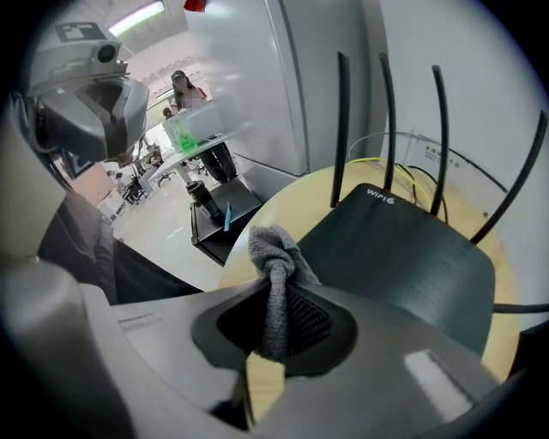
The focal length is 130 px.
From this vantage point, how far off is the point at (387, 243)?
The point at (387, 243) sits 10.8 cm from the camera.

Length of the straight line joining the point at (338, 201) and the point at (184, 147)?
The point at (184, 147) lies at a distance from the point at (338, 201) of about 90.0 cm.

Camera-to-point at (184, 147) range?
The point at (184, 147) has a depth from the camera of 64.5 cm.

